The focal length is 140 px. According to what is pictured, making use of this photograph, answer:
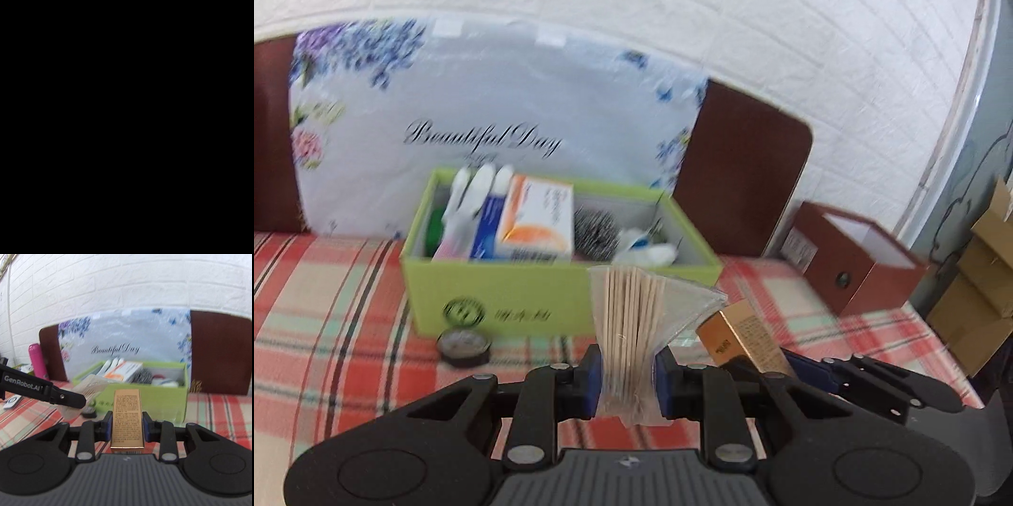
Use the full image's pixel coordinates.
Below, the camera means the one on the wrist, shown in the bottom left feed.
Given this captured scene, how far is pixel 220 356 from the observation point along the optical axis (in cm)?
34.3

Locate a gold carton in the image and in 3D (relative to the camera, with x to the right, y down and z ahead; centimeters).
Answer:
(127, 419), at (0.2, 3.6, 12.9)

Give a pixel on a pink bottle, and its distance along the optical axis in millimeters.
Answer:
(38, 362), 563 millimeters

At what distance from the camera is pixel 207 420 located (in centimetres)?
28.1

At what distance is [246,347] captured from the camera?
0.981 ft

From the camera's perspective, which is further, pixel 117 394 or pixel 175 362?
pixel 175 362

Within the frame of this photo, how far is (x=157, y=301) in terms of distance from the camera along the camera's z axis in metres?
0.376

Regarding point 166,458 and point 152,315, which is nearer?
point 166,458

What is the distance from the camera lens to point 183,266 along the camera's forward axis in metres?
0.300

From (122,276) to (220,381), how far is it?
44.6 centimetres

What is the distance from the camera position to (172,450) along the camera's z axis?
2.45 inches

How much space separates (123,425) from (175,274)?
42.6 centimetres

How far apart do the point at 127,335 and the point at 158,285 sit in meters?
0.187

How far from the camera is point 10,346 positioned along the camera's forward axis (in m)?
0.757

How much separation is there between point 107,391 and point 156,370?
0.176m

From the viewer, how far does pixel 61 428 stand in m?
0.080

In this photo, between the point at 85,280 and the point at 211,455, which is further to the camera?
the point at 85,280

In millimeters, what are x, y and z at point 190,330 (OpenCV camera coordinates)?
(177, -136, 353)

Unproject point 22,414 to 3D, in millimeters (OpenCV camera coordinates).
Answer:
(-337, 111, 369)
